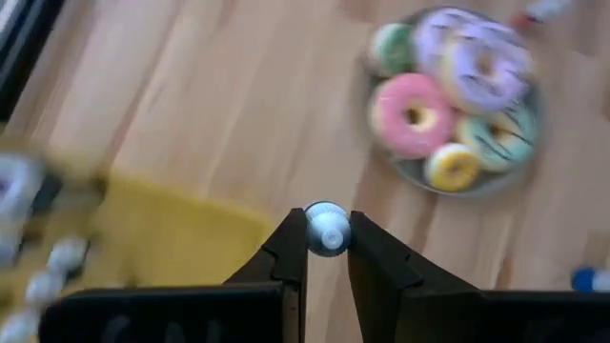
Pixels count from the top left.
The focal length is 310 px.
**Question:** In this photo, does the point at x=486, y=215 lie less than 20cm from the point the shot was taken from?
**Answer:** no

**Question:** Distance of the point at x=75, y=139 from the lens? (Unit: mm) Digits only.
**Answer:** 275

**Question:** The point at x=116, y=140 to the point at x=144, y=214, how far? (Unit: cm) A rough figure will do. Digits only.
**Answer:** 7

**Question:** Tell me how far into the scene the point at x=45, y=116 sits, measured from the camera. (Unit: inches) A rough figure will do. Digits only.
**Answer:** 11

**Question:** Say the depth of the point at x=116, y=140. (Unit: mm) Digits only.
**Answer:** 280

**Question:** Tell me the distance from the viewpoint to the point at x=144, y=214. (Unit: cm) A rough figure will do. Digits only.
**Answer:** 28

